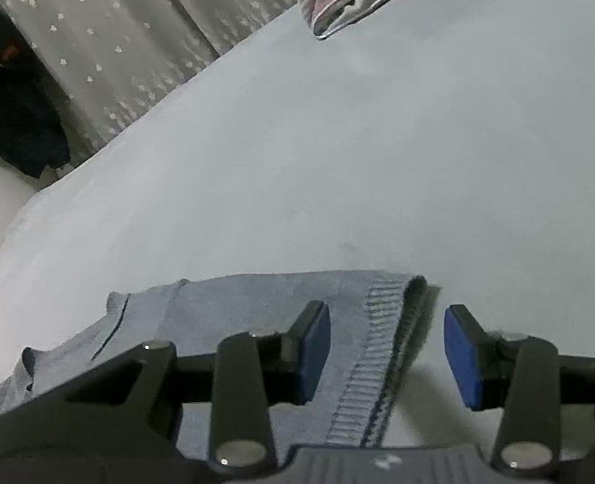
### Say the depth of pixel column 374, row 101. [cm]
35.0

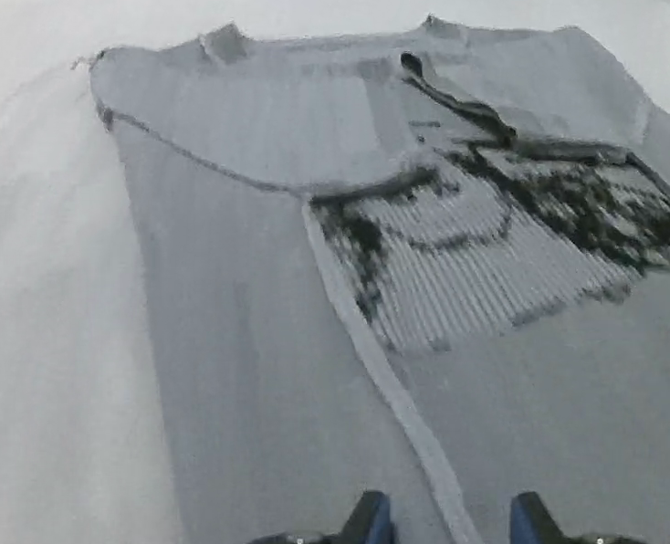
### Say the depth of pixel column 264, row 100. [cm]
36.2

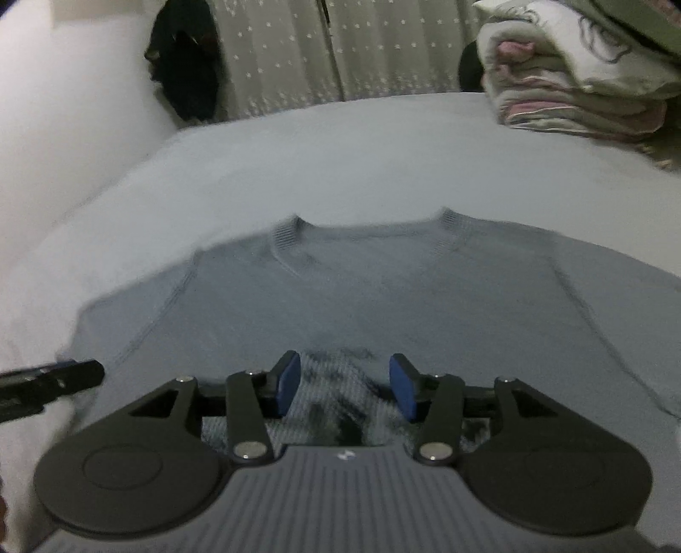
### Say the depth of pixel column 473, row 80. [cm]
121.5

